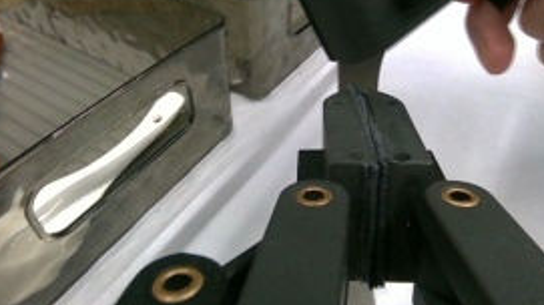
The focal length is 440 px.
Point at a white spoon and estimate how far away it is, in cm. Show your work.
Position in the image: (69, 195)
Endpoints: (40, 220), (183, 97)
Size in the image = √((183 − 40)² + (220 − 97)²) = 189 px
True size ≈ 7.7 cm
Distance from the camera = focal length × true size ÷ size in the image = 440 × 7.7 ÷ 189 = 17.9 cm
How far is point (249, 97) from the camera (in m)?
0.288
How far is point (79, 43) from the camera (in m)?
0.313
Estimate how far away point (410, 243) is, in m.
0.083
